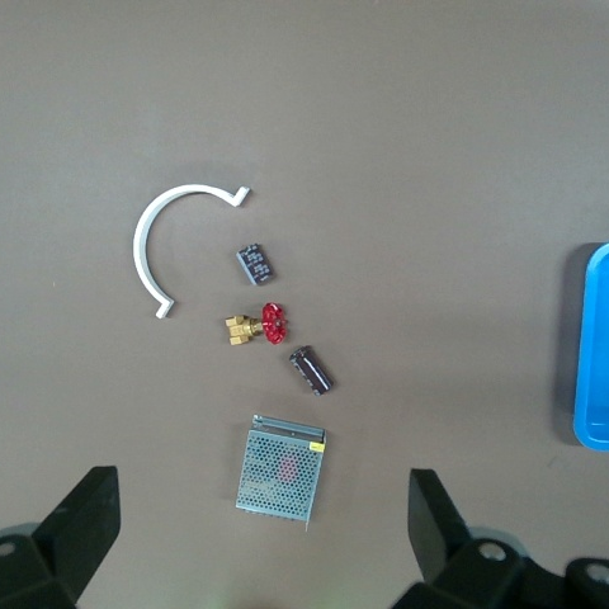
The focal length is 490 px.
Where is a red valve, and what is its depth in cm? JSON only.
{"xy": [274, 322], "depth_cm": 60.2}
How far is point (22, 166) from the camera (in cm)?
63.7
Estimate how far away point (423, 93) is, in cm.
60.1
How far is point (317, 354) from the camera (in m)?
0.650
